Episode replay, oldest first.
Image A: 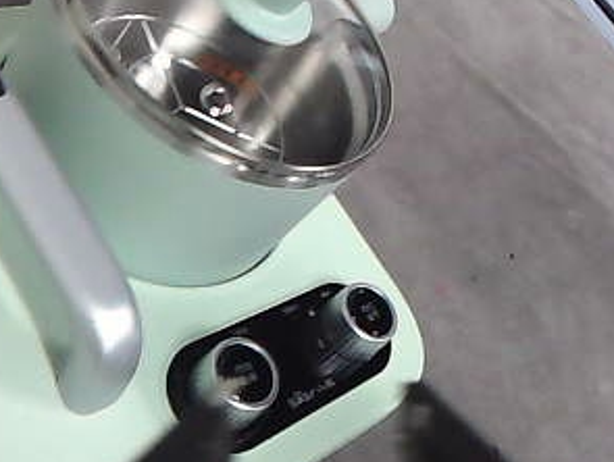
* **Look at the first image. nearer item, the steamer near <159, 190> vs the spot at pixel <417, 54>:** the steamer near <159, 190>
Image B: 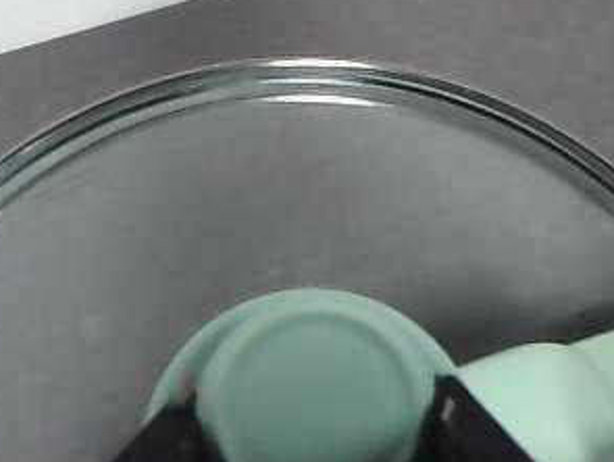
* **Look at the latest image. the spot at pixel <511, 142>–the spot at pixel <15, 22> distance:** 47.6 centimetres
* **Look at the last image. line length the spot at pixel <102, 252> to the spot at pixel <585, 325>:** 32.5 centimetres
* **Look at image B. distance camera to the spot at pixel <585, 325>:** 45.6 centimetres
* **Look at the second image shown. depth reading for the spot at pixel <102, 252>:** 18.5 centimetres
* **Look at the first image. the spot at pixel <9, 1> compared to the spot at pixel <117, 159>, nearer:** the spot at pixel <117, 159>
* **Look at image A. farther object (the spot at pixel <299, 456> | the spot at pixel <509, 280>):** the spot at pixel <509, 280>
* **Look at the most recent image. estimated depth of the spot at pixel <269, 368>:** 11.4 centimetres
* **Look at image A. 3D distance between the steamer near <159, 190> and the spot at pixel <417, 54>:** 43.5 centimetres
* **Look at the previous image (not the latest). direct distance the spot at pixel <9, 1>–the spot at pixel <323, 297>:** 25.3 centimetres
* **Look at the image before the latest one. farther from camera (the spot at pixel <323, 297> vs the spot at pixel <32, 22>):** the spot at pixel <323, 297>
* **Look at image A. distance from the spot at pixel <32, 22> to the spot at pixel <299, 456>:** 21.2 centimetres
